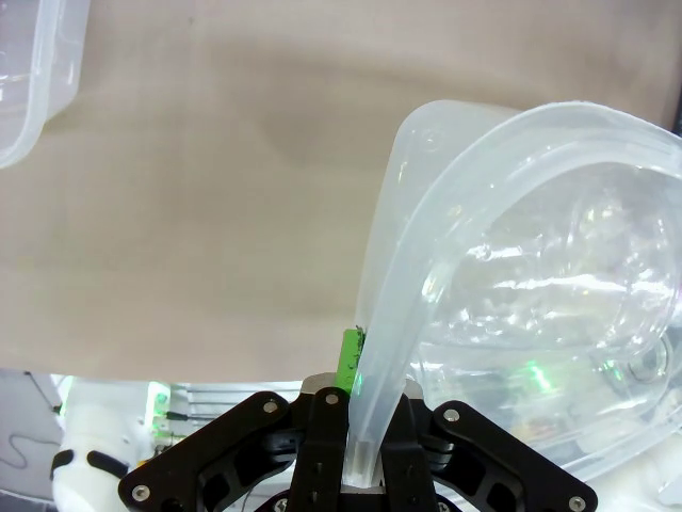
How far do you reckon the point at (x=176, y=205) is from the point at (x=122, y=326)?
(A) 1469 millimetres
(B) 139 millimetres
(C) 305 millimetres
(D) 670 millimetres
B
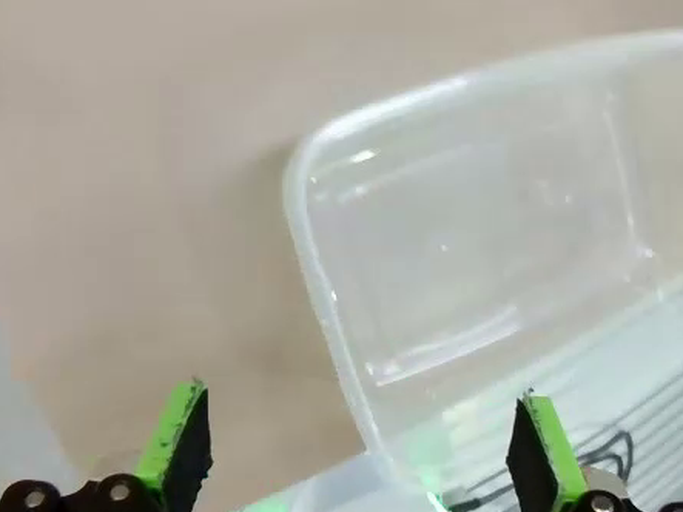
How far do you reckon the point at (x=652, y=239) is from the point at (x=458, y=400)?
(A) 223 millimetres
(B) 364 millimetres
A
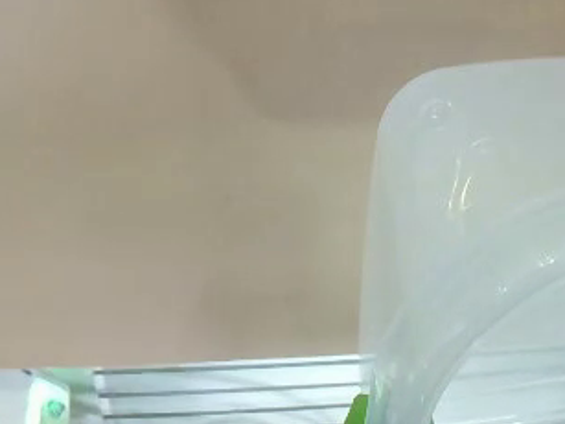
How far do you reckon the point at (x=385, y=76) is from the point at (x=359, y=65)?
14 millimetres
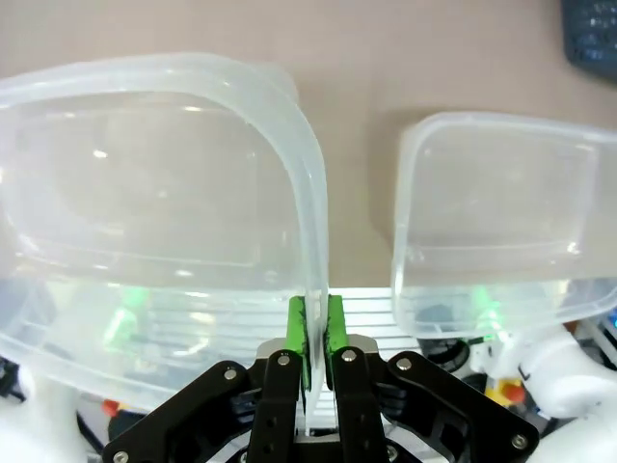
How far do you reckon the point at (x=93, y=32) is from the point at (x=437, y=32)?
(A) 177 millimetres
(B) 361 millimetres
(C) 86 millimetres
B
